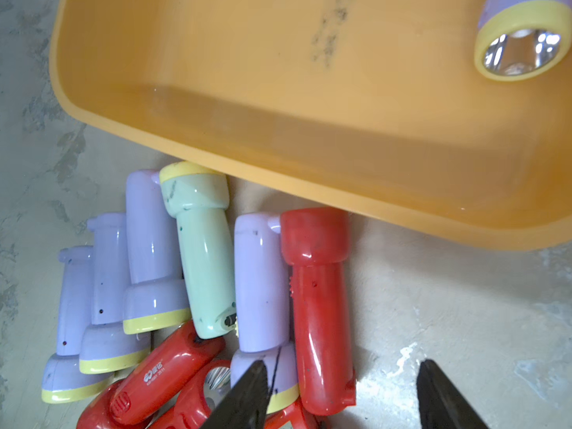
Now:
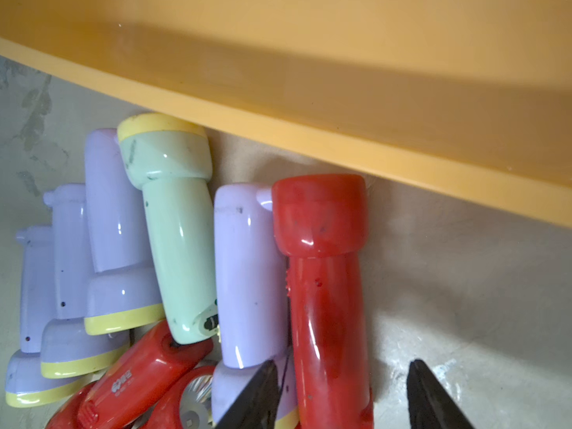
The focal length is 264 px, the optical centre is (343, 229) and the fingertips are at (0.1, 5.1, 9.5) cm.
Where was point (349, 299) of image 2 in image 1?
[337, 297]
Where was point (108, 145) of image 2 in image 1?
[147, 182]
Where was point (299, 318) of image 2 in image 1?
[300, 312]
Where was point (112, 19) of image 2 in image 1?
[149, 83]
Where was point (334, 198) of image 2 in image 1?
[326, 224]
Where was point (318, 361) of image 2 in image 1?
[315, 345]
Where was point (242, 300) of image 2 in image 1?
[256, 299]
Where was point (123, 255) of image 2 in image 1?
[155, 269]
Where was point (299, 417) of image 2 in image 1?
[299, 391]
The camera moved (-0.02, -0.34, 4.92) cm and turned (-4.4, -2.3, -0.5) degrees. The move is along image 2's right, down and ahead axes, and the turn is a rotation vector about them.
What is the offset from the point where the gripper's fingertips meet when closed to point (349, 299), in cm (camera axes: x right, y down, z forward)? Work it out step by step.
Match in image 1: (337, 297)
Lens distortion: small, but non-square pixels can throw off triangulation
Depth ≈ 13.1 cm
Right of the camera ≈ 0.3 cm
Down from the camera ≈ 3.3 cm
Offset = (right, down, depth) - fingertips = (0.3, 3.3, 13.1) - (0.1, 5.1, 9.5) = (0.2, -1.8, 3.6) cm
Between the fingers? no
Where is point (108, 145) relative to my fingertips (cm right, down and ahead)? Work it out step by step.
Match in image 1: (147, 182)
Lens distortion: small
Without the rotation = (147, 182) rotated by (4.4, 2.3, 0.5) degrees = (160, 161)
Disparity in x = 160 - 108 = 52 px
Pixels from centre = 160 - 343 = -183 px
Depth = (focal length × move right - pixels from centre × move ahead) / disparity = (264 × (-0.02) - (-183) × 4.92) / 52 = (-5.28 - (-900.36)) / 52 = 895.08 / 52 = 17.2 cm
Right of the camera ≈ -15.3 cm
Down from the camera ≈ -5.1 cm
Offset = (right, down, depth) - fingertips = (-15.3, -5.1, 17.2) - (0.1, 5.1, 9.5) = (-15.4, -10.2, 7.7) cm
Between the fingers? no
